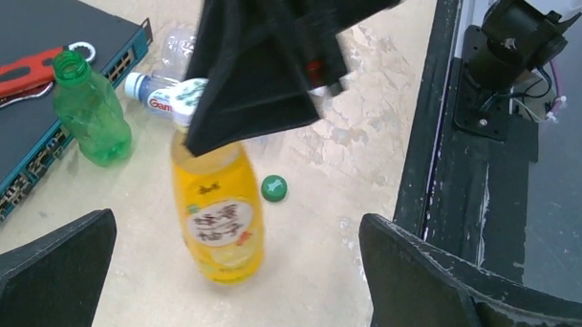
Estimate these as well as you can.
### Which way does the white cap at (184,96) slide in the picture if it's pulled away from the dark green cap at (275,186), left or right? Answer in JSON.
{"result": "left"}

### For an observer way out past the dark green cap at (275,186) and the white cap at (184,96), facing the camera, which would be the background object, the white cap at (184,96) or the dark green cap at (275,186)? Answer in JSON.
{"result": "the white cap"}

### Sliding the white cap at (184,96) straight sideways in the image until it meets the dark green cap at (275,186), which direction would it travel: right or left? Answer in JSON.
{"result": "right"}

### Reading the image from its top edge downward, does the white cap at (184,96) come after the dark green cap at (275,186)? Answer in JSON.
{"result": "no"}

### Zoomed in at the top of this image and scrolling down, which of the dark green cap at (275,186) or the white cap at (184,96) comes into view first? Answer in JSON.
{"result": "the white cap"}

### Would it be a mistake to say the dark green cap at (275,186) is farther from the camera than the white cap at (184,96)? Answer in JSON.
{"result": "no"}

